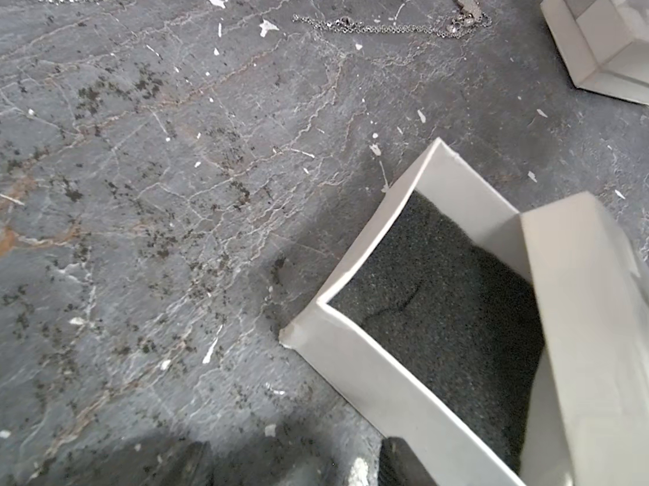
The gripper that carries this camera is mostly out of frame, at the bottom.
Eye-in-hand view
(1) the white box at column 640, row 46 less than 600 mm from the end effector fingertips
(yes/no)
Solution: yes
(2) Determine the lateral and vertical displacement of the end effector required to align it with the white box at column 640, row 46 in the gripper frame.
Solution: right: 189 mm / up: 83 mm
